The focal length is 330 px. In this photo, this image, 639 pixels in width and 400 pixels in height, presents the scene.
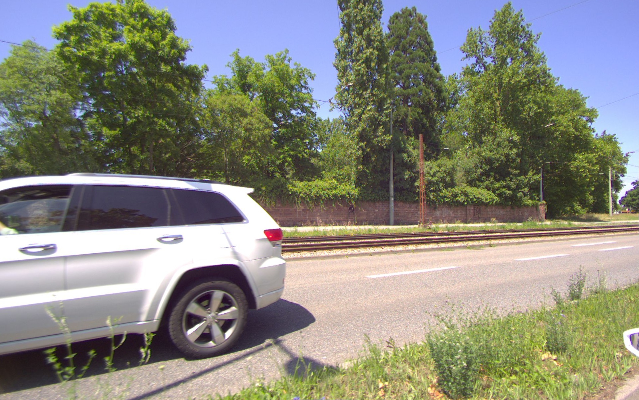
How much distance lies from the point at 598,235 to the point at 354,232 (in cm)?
1491

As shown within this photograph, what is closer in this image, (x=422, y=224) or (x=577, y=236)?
(x=577, y=236)

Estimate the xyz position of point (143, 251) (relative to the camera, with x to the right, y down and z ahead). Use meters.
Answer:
(-1.63, 0.43, 2.99)

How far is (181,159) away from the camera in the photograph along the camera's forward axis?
1498 inches

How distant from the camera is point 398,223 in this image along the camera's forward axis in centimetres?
2799

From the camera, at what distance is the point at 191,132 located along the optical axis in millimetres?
33399

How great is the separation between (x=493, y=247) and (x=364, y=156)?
16.5 m

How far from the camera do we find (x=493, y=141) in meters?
37.6

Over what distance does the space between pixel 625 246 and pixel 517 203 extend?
27.6m

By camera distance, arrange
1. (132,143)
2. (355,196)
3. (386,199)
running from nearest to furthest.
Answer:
(132,143), (355,196), (386,199)

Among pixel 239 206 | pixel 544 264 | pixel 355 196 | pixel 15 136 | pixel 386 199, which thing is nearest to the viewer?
pixel 239 206

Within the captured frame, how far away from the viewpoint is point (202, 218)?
3.28 meters

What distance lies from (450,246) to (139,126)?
17.9 m

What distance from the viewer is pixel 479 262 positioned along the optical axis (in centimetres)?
949

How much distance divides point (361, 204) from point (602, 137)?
1592 inches

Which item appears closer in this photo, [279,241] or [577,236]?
[279,241]

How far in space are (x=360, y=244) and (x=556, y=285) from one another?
23.9 feet

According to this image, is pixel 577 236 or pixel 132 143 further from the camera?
pixel 132 143

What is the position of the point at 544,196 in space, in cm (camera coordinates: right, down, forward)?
(3197, -78, 4713)

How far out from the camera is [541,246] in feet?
45.7

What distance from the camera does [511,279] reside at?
22.8 feet

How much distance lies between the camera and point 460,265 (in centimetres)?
877

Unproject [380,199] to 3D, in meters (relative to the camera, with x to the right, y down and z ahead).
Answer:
(5.20, -0.27, 29.26)
